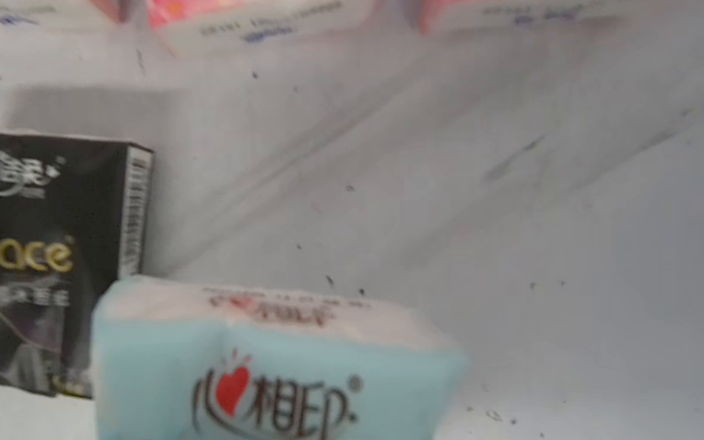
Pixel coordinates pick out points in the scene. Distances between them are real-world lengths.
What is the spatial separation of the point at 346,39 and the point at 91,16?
6.7cm

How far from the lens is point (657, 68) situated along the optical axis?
142 mm

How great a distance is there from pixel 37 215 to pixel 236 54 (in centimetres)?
6.6

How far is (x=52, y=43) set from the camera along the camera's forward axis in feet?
0.428

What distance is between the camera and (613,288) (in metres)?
0.144

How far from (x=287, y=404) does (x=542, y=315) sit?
101mm

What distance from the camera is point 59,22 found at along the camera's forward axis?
12.1cm

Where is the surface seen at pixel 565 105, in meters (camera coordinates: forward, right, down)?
(0.141, 0.052, -0.027)

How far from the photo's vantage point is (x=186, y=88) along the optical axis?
0.134 m

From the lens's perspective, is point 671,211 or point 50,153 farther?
point 671,211

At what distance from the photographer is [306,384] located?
0.060m

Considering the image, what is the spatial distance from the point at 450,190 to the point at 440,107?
20 mm

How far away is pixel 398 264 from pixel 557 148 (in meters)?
0.048

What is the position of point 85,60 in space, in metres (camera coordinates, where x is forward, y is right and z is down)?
(0.132, -0.076, -0.043)

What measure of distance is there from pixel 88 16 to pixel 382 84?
0.258ft

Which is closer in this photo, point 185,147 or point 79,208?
point 79,208

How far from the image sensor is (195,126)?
0.135m

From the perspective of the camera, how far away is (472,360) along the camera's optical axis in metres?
0.143

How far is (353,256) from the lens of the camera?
139 millimetres

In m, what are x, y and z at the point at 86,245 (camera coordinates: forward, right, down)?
(0.113, -0.066, 0.006)
